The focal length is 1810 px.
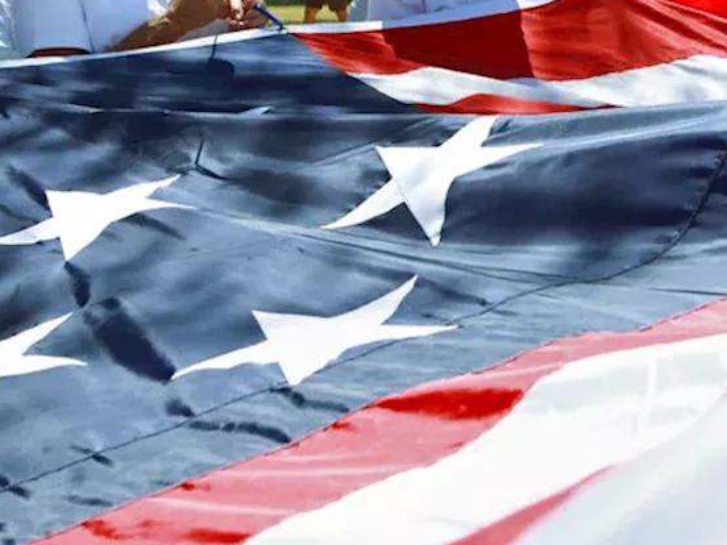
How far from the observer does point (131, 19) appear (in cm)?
433

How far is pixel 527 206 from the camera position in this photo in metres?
3.06

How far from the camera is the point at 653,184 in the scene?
298 cm

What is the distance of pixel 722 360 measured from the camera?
2.10 m

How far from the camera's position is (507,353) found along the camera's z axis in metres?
2.44

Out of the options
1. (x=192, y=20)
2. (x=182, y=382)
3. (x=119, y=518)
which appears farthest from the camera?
(x=192, y=20)

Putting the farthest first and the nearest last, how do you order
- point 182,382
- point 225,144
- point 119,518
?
1. point 225,144
2. point 182,382
3. point 119,518

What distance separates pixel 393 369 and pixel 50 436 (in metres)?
0.47

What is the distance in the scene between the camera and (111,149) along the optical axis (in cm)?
347

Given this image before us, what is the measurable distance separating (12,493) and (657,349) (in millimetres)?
845

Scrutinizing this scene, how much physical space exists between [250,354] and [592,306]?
1.64 feet

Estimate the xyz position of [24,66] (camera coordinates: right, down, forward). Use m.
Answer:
(-0.70, -0.43, 3.78)

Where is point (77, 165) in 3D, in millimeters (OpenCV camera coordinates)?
(-531, -200, 3400)

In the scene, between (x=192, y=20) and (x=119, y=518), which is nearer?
(x=119, y=518)

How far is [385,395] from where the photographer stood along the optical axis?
2.39 m

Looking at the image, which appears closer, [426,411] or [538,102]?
[426,411]

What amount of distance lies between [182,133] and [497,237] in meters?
0.77

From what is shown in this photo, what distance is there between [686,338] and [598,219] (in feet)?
2.46

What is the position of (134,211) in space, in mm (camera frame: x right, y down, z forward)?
(-397, -107, 3181)

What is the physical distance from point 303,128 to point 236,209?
13.3 inches

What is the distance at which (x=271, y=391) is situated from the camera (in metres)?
2.50

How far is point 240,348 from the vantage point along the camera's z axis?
2665 millimetres

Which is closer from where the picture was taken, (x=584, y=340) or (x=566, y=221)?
(x=584, y=340)
